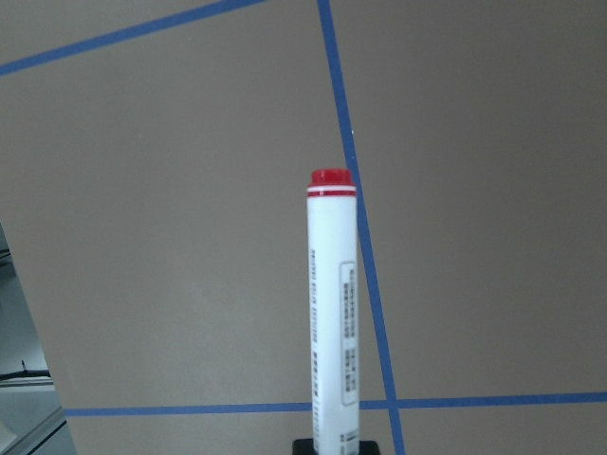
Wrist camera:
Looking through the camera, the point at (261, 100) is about 38.9 cm away.
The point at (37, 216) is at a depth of 47.0 cm.
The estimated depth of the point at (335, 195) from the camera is 12.3 cm.
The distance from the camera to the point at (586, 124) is 34.2 cm.
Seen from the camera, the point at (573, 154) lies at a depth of 35.0 cm.
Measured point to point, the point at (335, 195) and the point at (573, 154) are 31.1 cm apart.
